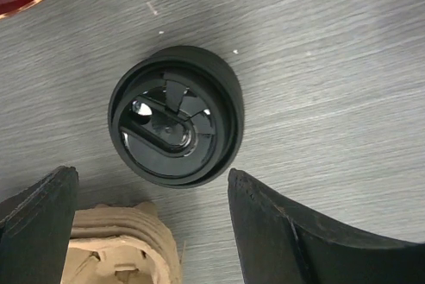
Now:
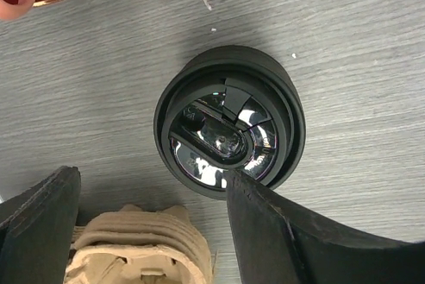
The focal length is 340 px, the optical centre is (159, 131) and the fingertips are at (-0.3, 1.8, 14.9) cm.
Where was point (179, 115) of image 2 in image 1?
[127, 111]
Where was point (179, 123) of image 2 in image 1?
[129, 118]
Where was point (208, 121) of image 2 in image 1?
[153, 114]
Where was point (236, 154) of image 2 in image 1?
[182, 143]
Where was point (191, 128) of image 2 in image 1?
[140, 121]
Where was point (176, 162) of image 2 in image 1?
[128, 154]
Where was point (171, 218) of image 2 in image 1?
[135, 212]
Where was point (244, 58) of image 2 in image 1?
[183, 55]
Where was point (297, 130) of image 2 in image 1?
[235, 117]
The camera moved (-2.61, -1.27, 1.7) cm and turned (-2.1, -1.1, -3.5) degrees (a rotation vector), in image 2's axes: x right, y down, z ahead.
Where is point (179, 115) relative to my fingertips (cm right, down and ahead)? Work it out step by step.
In image 1: (127, 111)
Lens distortion: small
With the camera's turn undone = (127, 111) rotated by (2.1, 1.1, 3.5) degrees = (135, 97)
Shift in x = 135 − 179 = -44 px
Pixels from centre = 135 − 159 = -24 px
Depth = (focal length × move right − pixels from centre × move ahead) ÷ shift = (340 × (-2.61) − (-24) × 1.7) ÷ (-44) = (-887.4 − (-40.8)) ÷ (-44) = -846.6 ÷ (-44) = 19.2 cm
Right of the camera = (x − centre x) × depth ÷ focal length = (179 − 159) × 19.2 ÷ 340 = 1.1 cm
Down from the camera = (y − centre y) × depth ÷ focal length = (115 − 131) × 19.2 ÷ 340 = -0.9 cm
Offset = (right, down, depth) − fingertips = (1.1, -0.9, 19.2) − (-0.3, 1.8, 14.9) = (1.4, -2.7, 4.3) cm
Is that point where the fingertips would close? no
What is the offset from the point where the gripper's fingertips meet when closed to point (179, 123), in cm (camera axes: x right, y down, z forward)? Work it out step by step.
In image 1: (129, 118)
Lens distortion: small
With the camera's turn undone = (129, 118) rotated by (2.1, 1.1, 3.5) degrees = (137, 104)
Shift in x = 137 − 179 = -42 px
Pixels from centre = 137 − 159 = -22 px
Depth = (focal length × move right − pixels from centre × move ahead) ÷ shift = (340 × (-2.61) − (-22) × 1.7) ÷ (-42) = (-887.4 − (-37.4)) ÷ (-42) = -850 ÷ (-42) = 20.2 cm
Right of the camera = (x − centre x) × depth ÷ focal length = (179 − 159) × 20.2 ÷ 340 = 1.2 cm
Down from the camera = (y − centre y) × depth ÷ focal length = (123 − 131) × 20.2 ÷ 340 = -0.5 cm
Offset = (right, down, depth) − fingertips = (1.2, -0.5, 20.2) − (-0.3, 1.8, 14.9) = (1.5, -2.3, 5.3) cm
Is that point where the fingertips would close? no
